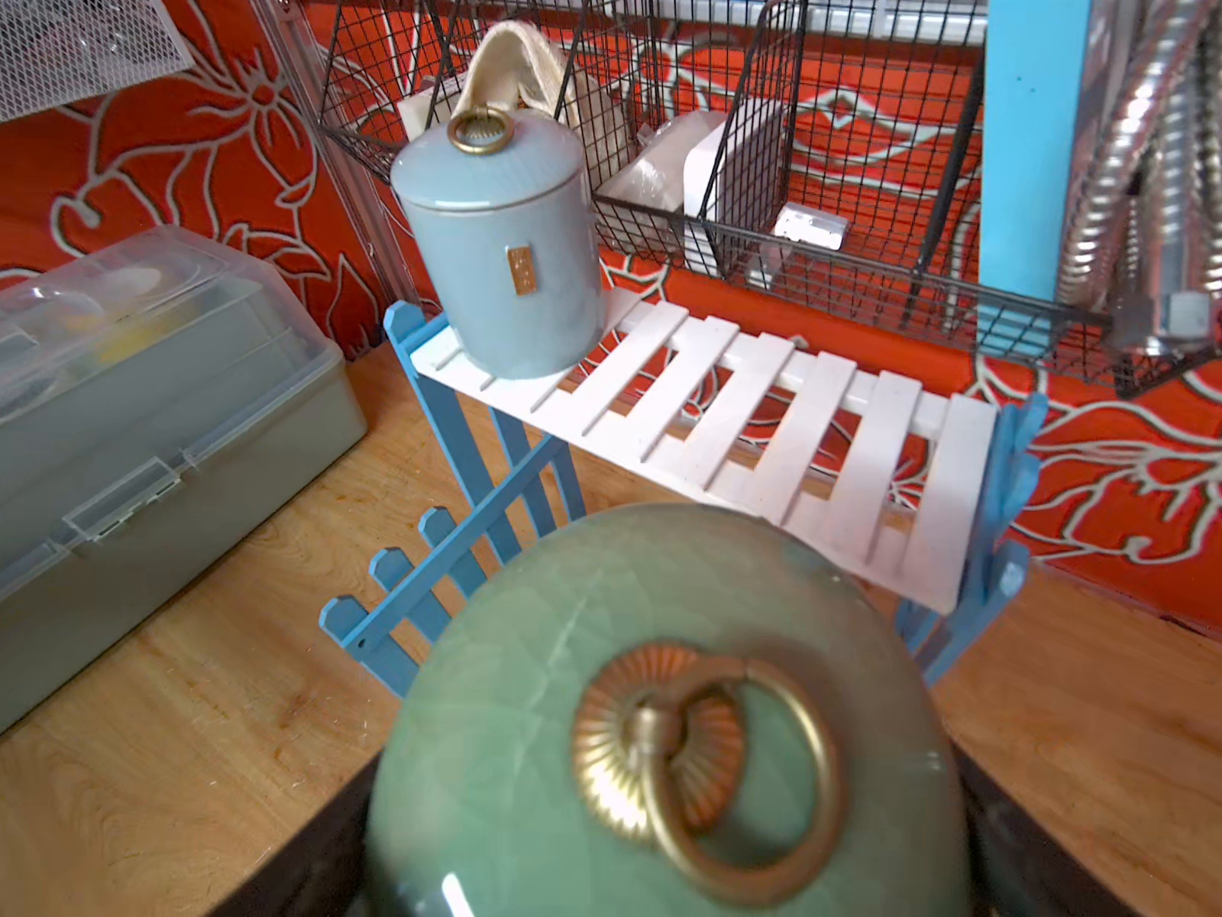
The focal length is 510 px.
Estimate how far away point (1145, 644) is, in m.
0.43
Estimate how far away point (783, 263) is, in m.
0.33
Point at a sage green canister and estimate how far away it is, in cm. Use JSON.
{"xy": [670, 740], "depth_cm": 5.7}
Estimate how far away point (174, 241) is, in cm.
49.9
